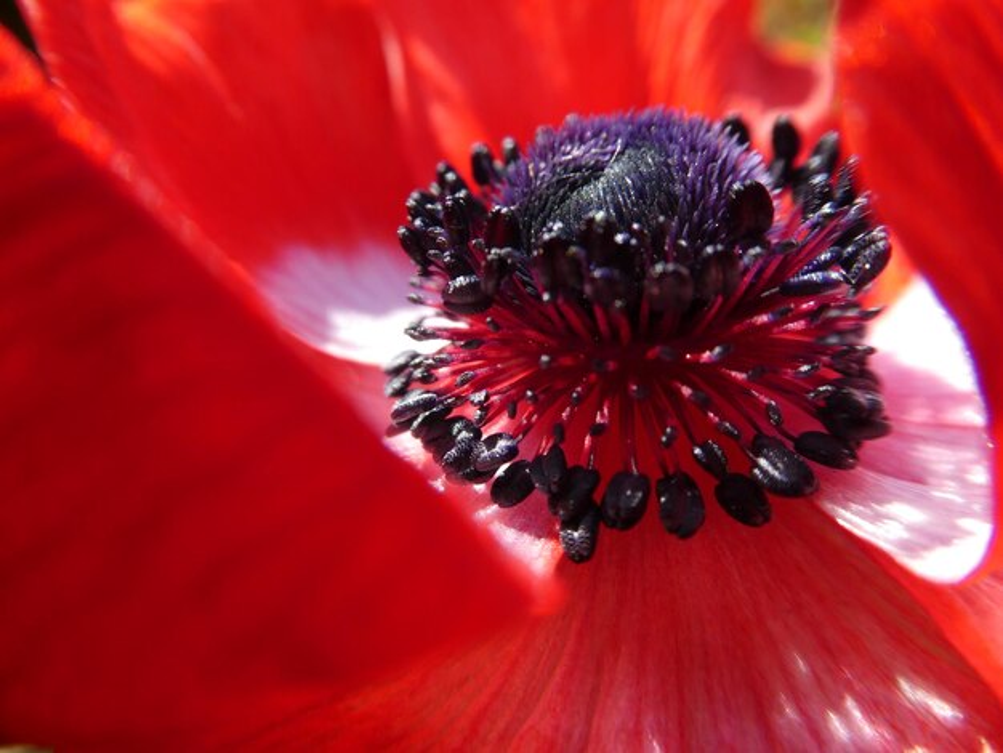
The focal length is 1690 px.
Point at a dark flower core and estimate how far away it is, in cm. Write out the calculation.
Location: (641, 322)
Edges: (386, 370), (872, 313)
Apparent span = √((872 - 386)² + (370 - 313)²) = 489 px
Real span ≈ 2.4 cm
Depth = focal length · real span / apparent span = 1690 · 2.4 / 489 = 8.3 cm
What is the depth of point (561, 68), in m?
0.111
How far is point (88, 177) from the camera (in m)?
0.057
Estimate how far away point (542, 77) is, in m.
0.111
